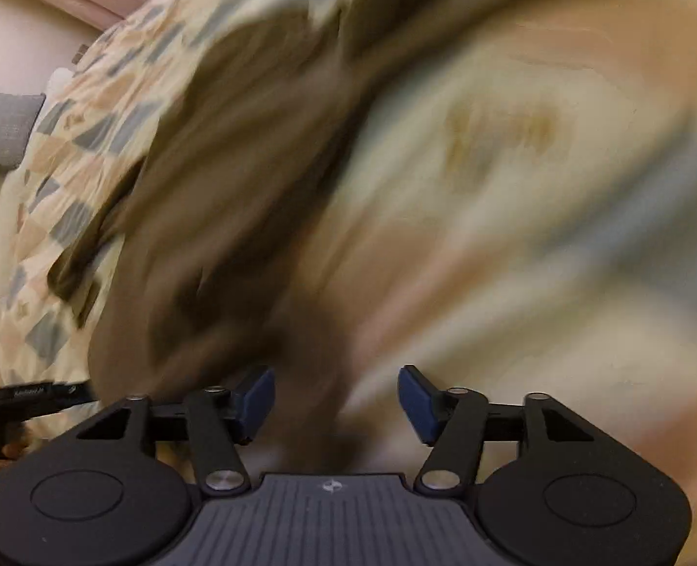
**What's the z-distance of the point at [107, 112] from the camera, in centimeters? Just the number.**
75.4

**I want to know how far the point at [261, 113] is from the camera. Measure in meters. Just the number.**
0.299

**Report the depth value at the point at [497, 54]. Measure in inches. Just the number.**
7.2

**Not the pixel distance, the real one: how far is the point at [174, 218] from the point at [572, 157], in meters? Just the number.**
0.341

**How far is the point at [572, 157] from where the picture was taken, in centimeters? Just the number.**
15.3

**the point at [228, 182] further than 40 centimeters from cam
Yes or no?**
no

